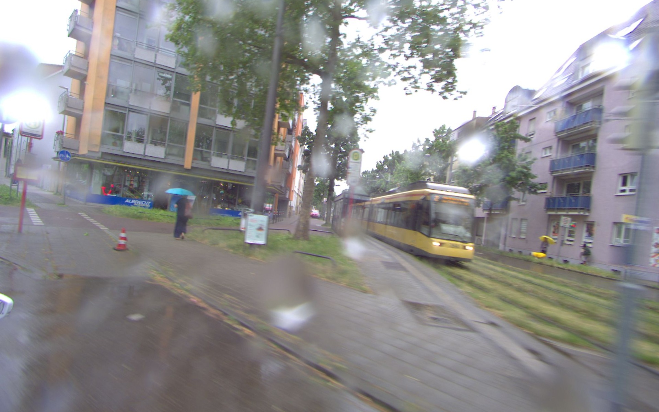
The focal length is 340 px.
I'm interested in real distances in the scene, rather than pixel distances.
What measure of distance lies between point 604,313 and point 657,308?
10.9 feet

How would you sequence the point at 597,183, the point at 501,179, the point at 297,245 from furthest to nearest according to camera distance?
the point at 501,179, the point at 597,183, the point at 297,245

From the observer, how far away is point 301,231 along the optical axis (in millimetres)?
13065

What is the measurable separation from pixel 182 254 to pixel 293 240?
4768 millimetres

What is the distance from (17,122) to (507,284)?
13.6 metres

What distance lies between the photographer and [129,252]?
26.6 feet

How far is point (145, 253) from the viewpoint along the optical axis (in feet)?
26.8

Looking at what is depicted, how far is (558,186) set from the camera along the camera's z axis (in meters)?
25.0

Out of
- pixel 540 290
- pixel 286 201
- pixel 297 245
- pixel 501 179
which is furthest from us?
pixel 286 201

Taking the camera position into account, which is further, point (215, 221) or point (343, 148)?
point (343, 148)

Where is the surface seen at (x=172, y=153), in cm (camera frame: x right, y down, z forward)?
(-1015, -380, 2174)

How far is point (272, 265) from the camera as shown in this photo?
875 cm

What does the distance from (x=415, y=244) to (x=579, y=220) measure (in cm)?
1525

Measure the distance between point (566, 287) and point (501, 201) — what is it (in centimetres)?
1786

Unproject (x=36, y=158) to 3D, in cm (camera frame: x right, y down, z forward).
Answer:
(-752, -139, 865)

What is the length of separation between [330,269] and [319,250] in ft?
10.0

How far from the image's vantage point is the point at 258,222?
1034 cm

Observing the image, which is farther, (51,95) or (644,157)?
(51,95)

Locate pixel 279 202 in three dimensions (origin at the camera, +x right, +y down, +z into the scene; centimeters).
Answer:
(-661, -164, 4357)

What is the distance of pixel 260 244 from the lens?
10367 mm

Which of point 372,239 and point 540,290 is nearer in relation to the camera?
point 540,290

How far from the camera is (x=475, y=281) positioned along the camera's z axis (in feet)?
34.2

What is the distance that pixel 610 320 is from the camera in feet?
23.4
